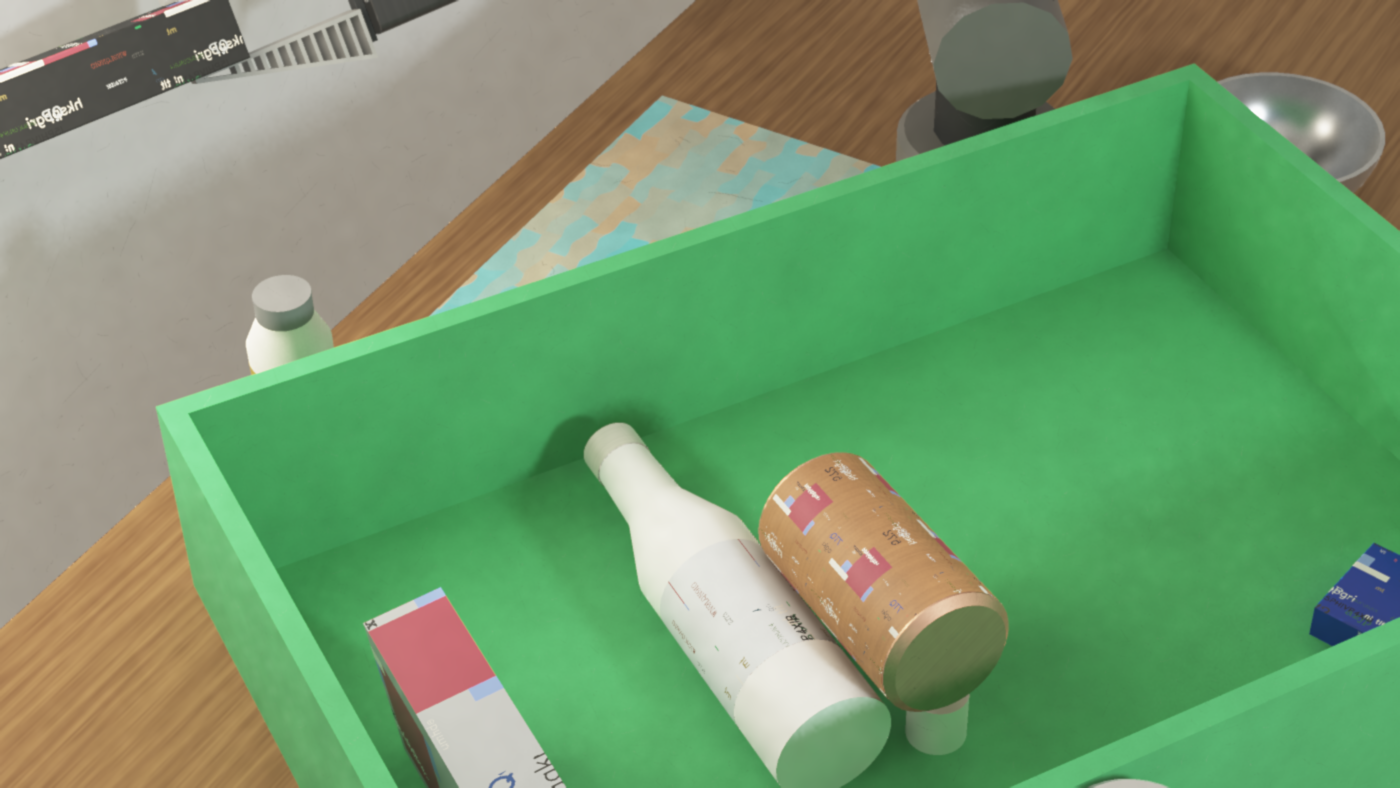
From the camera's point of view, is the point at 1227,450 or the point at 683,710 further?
the point at 1227,450

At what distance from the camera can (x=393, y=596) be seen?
49.53 inches

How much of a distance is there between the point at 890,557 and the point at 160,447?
71.8cm

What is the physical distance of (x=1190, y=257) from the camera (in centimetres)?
144.1

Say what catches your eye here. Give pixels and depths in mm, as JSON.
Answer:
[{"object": "can", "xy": [883, 582], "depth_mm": 1118}]

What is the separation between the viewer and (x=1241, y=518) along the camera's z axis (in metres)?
1.289

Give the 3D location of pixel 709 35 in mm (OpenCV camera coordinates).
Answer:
(6, -234, 1644)

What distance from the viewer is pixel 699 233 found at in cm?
128.6

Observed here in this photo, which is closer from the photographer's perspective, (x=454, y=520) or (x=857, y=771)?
(x=857, y=771)

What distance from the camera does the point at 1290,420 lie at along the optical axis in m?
1.345

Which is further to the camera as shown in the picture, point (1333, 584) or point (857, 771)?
point (1333, 584)

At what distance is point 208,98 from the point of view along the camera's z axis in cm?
160.5

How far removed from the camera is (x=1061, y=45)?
4.625ft

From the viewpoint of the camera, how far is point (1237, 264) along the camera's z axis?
139.9cm

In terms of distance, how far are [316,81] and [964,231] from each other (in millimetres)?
537

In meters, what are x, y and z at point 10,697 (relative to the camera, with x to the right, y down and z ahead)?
(-0.333, 0.147, 1.215)

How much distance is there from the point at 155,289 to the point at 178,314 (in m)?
0.035

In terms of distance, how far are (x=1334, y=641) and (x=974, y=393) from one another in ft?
0.814
